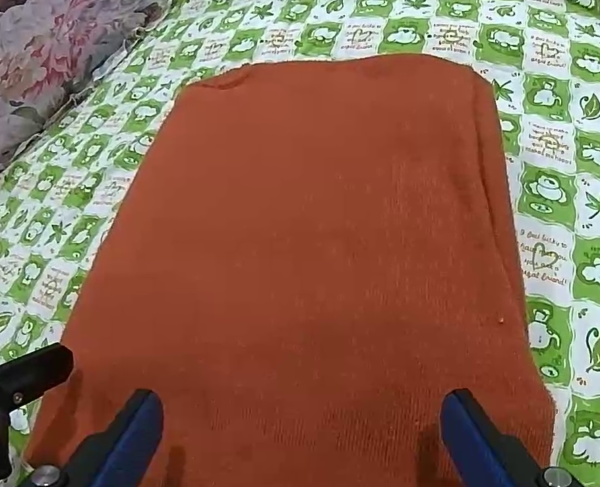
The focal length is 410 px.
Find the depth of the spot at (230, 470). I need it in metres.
0.136 m.
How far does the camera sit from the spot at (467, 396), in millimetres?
103 mm.
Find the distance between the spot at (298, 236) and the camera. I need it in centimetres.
18.8 cm.
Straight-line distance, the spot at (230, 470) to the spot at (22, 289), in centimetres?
25.7 cm.
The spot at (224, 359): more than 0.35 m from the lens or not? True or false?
False.
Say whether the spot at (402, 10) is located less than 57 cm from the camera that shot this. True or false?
True.
